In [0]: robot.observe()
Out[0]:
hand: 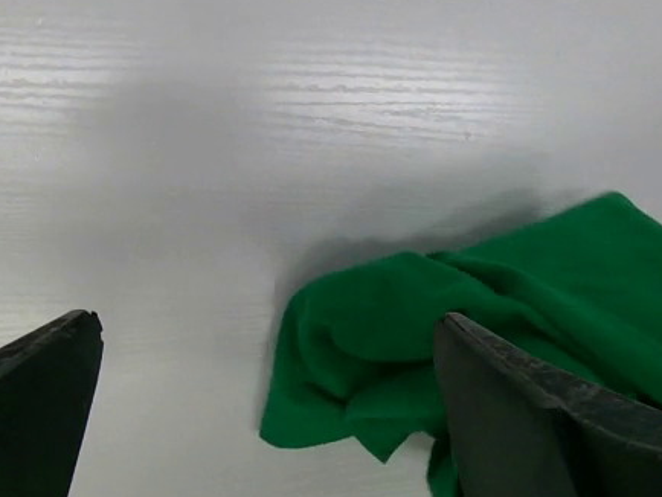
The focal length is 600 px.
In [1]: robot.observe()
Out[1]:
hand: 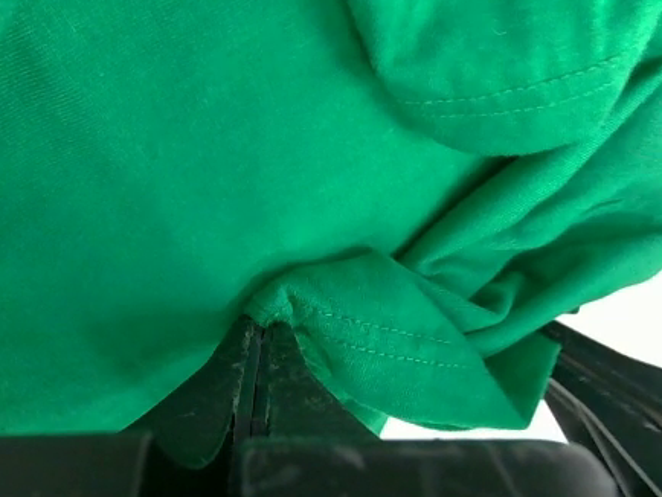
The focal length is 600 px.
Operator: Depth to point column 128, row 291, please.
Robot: In camera coordinates, point column 128, row 291 has a depth of 0.124 m.
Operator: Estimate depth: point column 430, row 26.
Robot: The photo places point column 430, row 26 at a depth of 0.114 m.
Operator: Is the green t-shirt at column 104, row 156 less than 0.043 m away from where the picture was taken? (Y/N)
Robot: N
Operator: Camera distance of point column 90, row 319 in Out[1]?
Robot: Point column 90, row 319 in Out[1] appears at a camera distance of 0.122 m.
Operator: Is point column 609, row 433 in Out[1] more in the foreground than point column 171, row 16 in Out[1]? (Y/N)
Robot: N
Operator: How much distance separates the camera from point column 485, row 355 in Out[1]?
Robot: Point column 485, row 355 in Out[1] appears at a camera distance of 0.193 m.
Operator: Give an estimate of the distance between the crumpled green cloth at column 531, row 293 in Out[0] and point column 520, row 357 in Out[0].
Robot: From the crumpled green cloth at column 531, row 293 in Out[0] to point column 520, row 357 in Out[0] it is 0.206 m.
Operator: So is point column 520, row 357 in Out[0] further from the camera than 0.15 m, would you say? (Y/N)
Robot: N
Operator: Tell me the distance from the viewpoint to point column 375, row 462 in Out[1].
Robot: Along the camera's viewing axis, point column 375, row 462 in Out[1] is 0.033 m out.
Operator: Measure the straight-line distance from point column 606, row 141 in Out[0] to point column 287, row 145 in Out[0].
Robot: Between point column 606, row 141 in Out[0] and point column 287, row 145 in Out[0], the distance is 0.192 m.
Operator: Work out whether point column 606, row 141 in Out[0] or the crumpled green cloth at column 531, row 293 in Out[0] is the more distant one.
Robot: From the camera's viewpoint, the farther of point column 606, row 141 in Out[0] and the crumpled green cloth at column 531, row 293 in Out[0] is point column 606, row 141 in Out[0].
